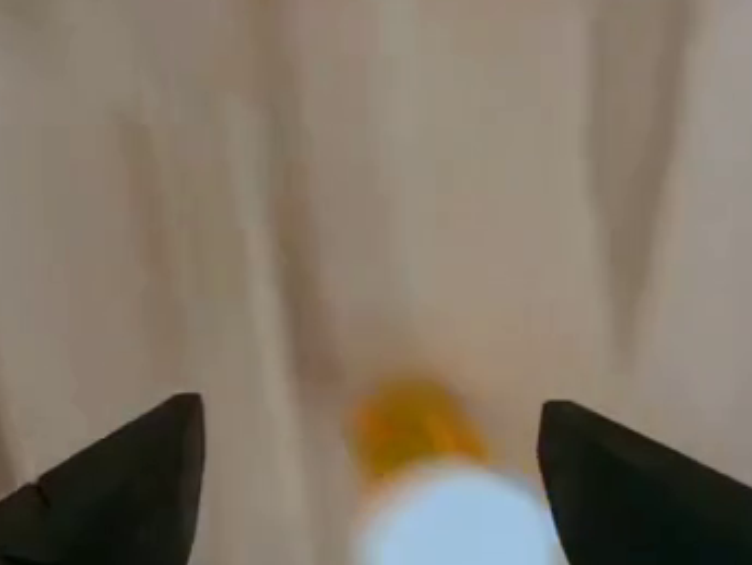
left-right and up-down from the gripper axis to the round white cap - right by 1 inch; down by 2 inches
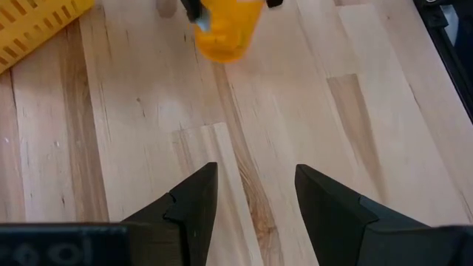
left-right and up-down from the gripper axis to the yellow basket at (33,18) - left by 5 inches; up by 3 inches
